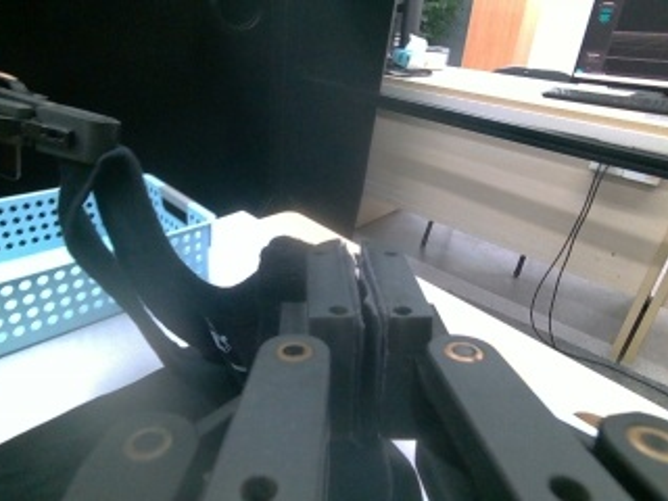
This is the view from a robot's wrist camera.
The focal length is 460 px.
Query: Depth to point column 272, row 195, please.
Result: 5.9 ft
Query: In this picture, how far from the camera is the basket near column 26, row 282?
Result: 1.3 ft
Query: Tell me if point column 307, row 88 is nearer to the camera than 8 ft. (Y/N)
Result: Y
